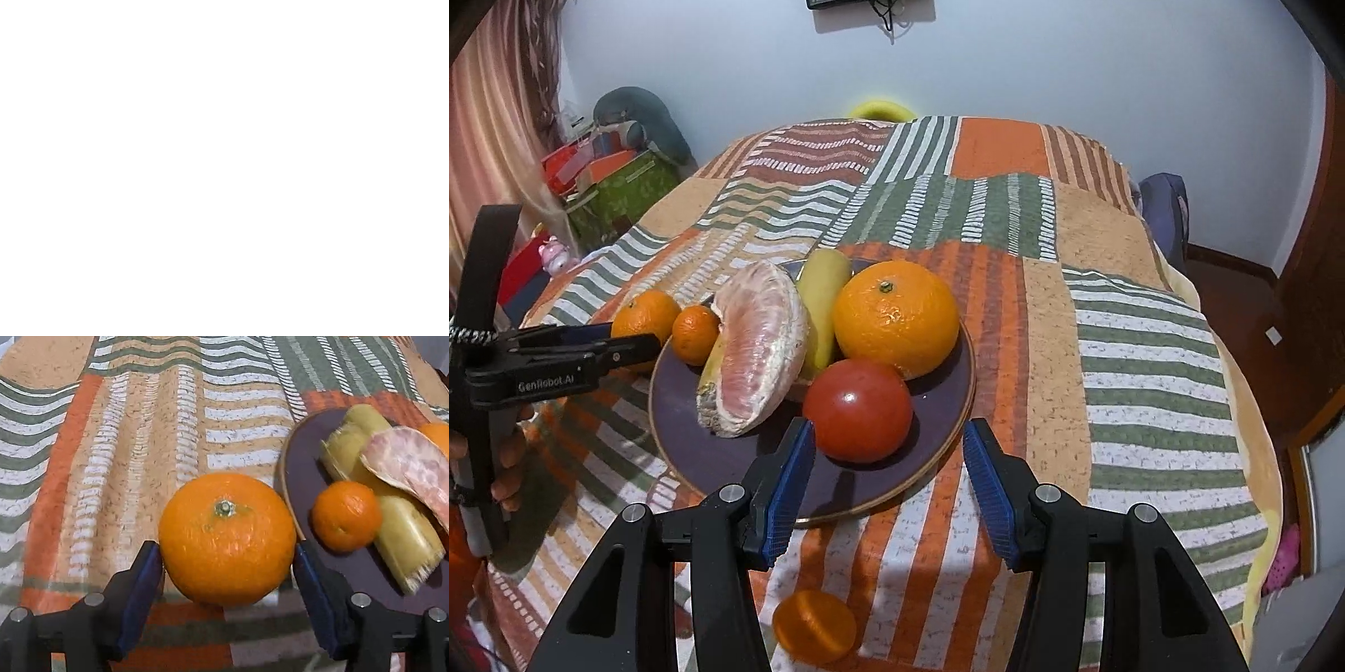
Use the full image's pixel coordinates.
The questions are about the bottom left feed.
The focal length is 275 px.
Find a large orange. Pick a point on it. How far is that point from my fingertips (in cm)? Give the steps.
Where the fingertips would meet: at (228, 547), depth ≈ 13.1 cm
Large orange: at (227, 539), depth ≈ 10.0 cm
Forward = object depth - fingertip depth = 10.0 - 13.1 = -3.1 cm
Right of the fingertips ≈ -0.1 cm
Down from the fingertips ≈ -1.1 cm
Total distance = √(forward² + right² + down²) = √((-3.1)² + (-0.1)² + (-1.1)²) = 3.3 cm
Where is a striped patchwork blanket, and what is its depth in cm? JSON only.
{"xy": [95, 439], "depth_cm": 16.5}
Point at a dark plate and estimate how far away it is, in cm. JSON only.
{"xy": [300, 457], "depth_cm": 16.8}
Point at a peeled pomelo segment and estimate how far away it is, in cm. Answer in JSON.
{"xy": [425, 475], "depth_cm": 12.3}
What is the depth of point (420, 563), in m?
0.114
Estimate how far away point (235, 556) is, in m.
0.098
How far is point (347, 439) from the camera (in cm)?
15.7
